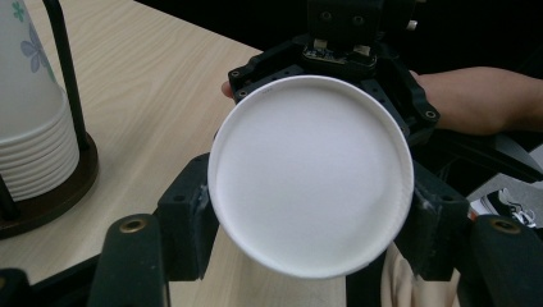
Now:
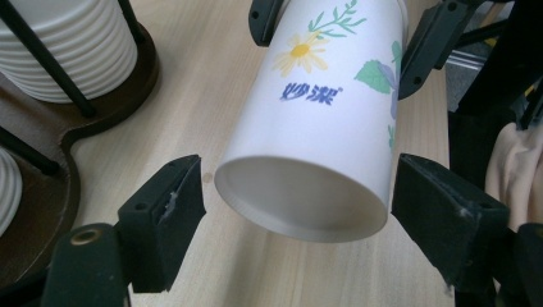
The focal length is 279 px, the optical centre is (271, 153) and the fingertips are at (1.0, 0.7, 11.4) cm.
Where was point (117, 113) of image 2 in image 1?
[42, 215]
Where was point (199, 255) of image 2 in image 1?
out of view
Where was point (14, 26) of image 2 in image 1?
out of view
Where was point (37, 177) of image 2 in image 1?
out of view
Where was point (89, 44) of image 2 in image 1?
[35, 155]
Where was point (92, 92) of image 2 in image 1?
[23, 195]
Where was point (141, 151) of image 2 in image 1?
[61, 255]
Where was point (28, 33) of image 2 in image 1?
out of view
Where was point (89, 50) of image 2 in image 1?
[33, 160]
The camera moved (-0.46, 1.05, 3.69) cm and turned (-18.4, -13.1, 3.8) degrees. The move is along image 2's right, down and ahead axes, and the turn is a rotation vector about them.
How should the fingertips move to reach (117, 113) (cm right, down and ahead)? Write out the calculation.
Same point in image 1: (42, 215)
Lens distortion: small
Corrected for the turn = (42, 215) rotated by (18.4, 13.1, -3.8) degrees = (138, 133)
Parallax in x = 138 - 117 = 21 px
Pixels from centre = 138 - 271 = -133 px
Depth = (focal length × move right - pixels from centre × move ahead) / parallax = (279 × (-0.46) - (-133) × 3.69) / 21 = (-128.34 - (-490.77)) / 21 = 362.43 / 21 = 17.3 cm
Right of the camera ≈ -9.7 cm
Down from the camera ≈ -2.5 cm
Offset = (right, down, depth) - fingertips = (-9.7, -2.5, 17.3) - (1.0, 0.7, 11.4) = (-10.7, -3.2, 5.9) cm
Would closing now pinch that exact spot? no
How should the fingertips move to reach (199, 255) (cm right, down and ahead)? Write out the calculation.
Same point in image 1: out of view, so can't triangulate
Depth by eye ≈ 14.8 cm
Right of the camera = (x - centre x) × depth / focal length = (199 - 271) × 14.8 / 279 = -3.8 cm
Down from the camera = (y - centre y) × depth / focal length = (255 - 153) × 14.8 / 279 = 5.4 cm
Offset = (right, down, depth) - fingertips = (-3.8, 5.4, 14.8) - (1.0, 0.7, 11.4) = (-4.8, 4.7, 3.4) cm
Would closing now pinch that exact spot? no
